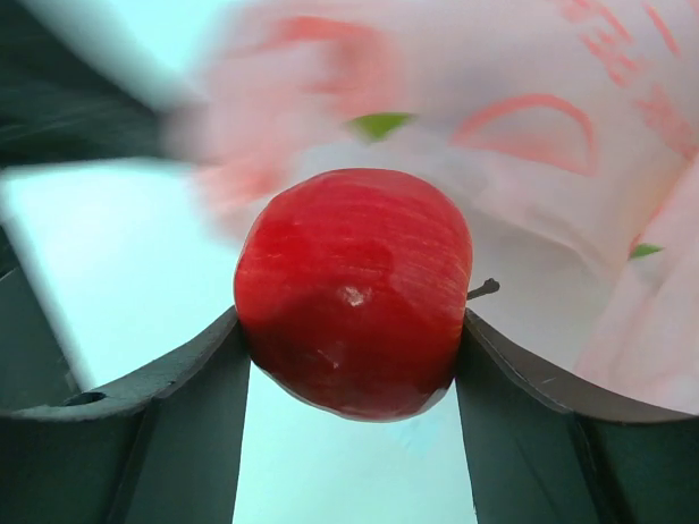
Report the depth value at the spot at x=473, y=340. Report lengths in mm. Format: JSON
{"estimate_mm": 111}
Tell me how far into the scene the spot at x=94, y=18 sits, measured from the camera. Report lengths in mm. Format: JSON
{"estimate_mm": 386}
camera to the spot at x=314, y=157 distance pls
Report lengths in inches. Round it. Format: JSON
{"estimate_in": 13}
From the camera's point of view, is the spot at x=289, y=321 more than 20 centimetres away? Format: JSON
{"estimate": false}
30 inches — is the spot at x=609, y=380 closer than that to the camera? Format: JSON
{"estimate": true}
